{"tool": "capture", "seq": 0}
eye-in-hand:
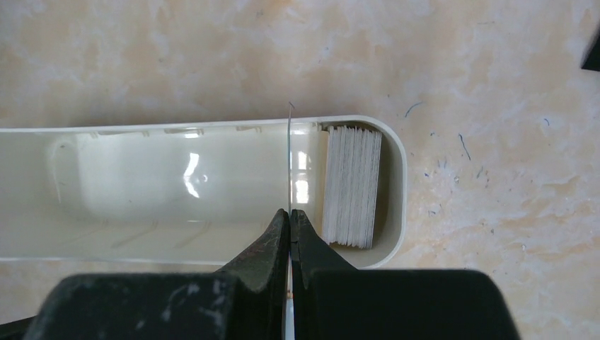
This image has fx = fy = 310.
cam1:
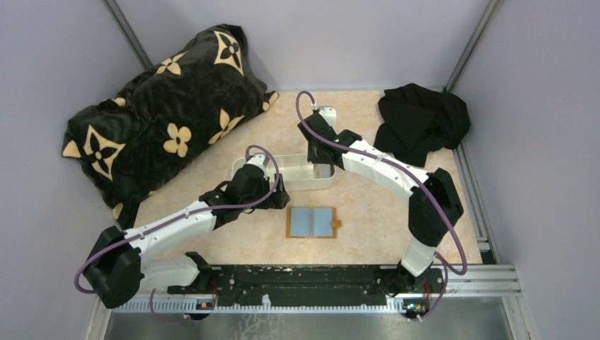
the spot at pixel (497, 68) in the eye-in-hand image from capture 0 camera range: 25 cm
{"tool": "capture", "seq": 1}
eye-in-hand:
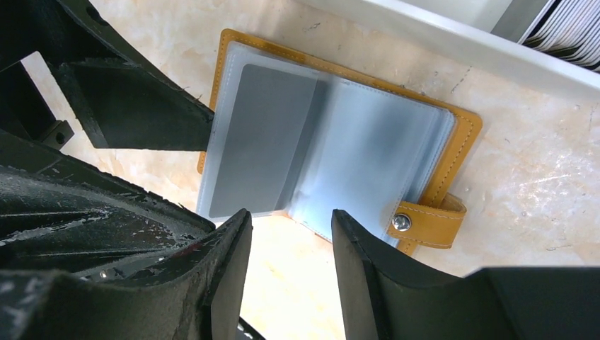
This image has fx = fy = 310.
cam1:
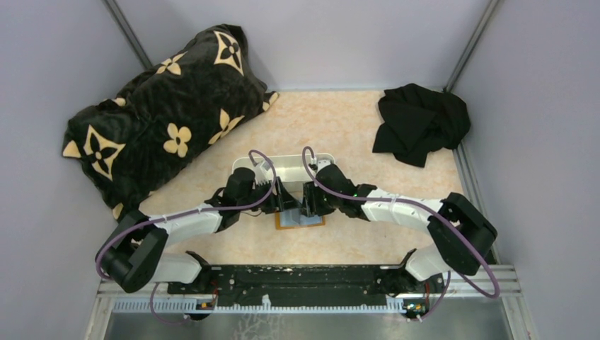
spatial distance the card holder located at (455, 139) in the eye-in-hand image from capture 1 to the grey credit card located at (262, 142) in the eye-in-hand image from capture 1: 10 cm
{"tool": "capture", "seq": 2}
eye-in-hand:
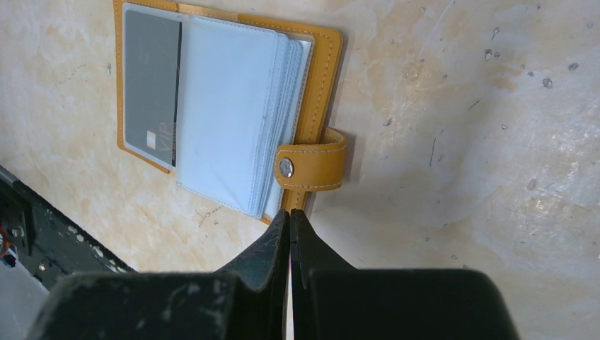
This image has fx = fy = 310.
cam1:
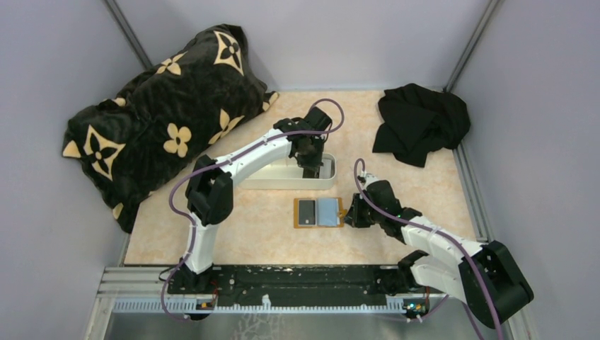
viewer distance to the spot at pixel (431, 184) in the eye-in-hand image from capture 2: 13 cm
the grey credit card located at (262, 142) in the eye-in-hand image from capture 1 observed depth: 16 cm
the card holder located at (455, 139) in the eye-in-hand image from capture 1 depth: 15 cm
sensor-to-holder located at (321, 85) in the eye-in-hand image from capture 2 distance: 14 cm
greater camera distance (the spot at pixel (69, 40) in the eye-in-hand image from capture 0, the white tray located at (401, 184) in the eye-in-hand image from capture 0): The spot at pixel (69, 40) in the eye-in-hand image from capture 0
